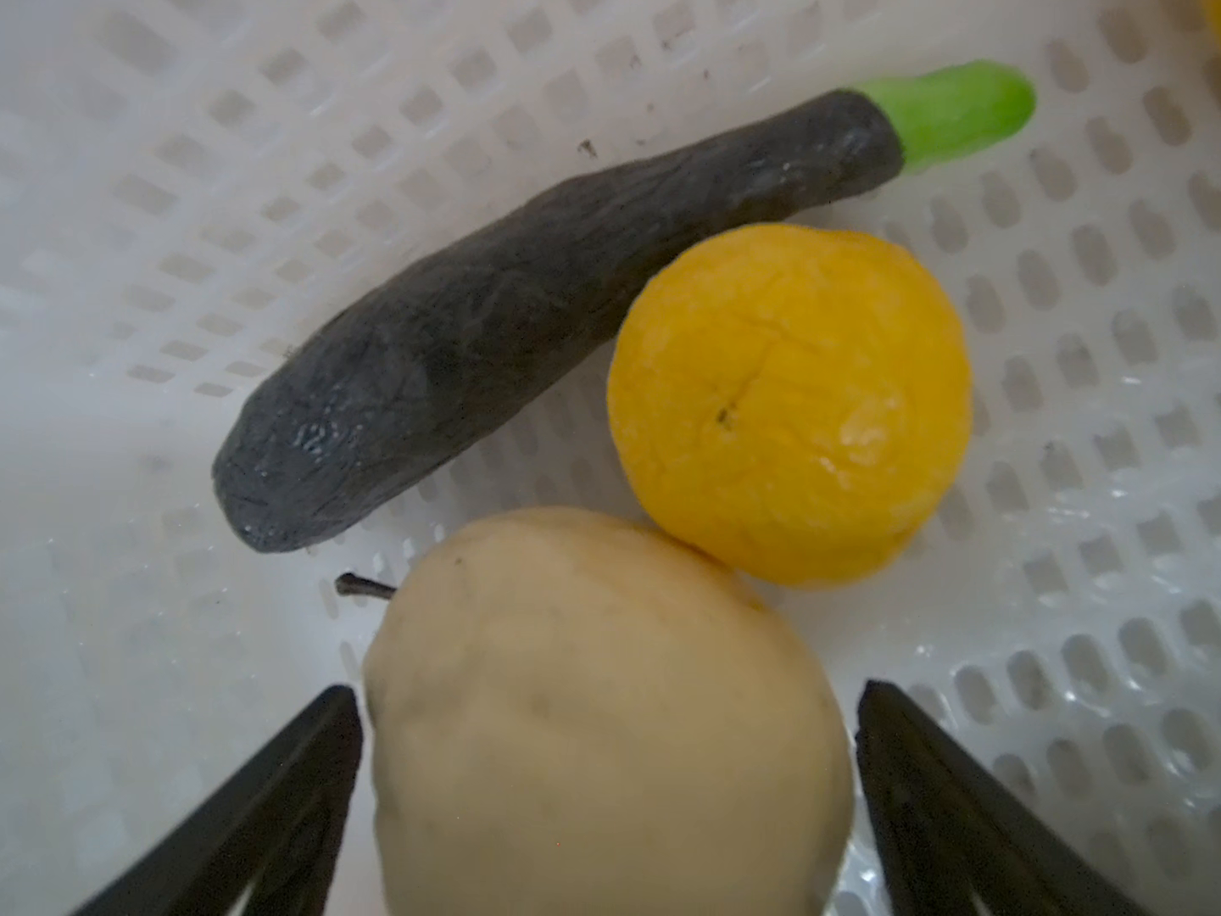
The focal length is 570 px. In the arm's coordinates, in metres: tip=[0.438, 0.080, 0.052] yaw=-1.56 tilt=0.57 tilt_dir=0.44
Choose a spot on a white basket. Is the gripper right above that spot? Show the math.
White basket: at (133, 122)
Where the gripper would land: (604, 717)
Error right in the picture ≈ -0.060 m
Error up in the picture ≈ 0.086 m
Picture right, in the arm's axes = (cos(yaw), sin(yaw)) = (cos(-1.56), sin(-1.56)) = (0.011, -1.000)
Picture up, in the arm's axes = (-sin(yaw), cos(yaw)) = (1.000, 0.011)
Move = error right · picture right + error up · picture up = -0.060 · (0.011, -1.000) + 0.086 · (1.000, 0.011) = (0.085, 0.061) m
Goal = tip + move = (0.438, 0.080) + (0.085, 0.061) = (0.523, 0.141) m
Distance to move = √(0.085² + 0.061²) = 0.105 m
Lined up (within 0.02 m)? 0.105 ≥ 0.02, so no
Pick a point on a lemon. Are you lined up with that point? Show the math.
Lemon: at (788, 394)
Where the gripper would land: (604, 717)
Error right in the picture ≈ 0.029 m
Error up in the picture ≈ 0.050 m
Picture right, in the arm's axes = (cos(yaw), sin(yaw)) = (cos(-1.56), sin(-1.56)) = (0.011, -1.000)
Picture up, in the arm's axes = (-sin(yaw), cos(yaw)) = (1.000, 0.011)
Move = error right · picture right + error up · picture up = 0.029 · (0.011, -1.000) + 0.050 · (1.000, 0.011) = (0.050, -0.028) m
Goal = tip + move = (0.438, 0.080) + (0.050, -0.028) = (0.488, 0.052) m
Distance to move = √(0.050² + (-0.028)²) = 0.057 m
Lined up (within 0.02 m)? 0.057 ≥ 0.02, so no
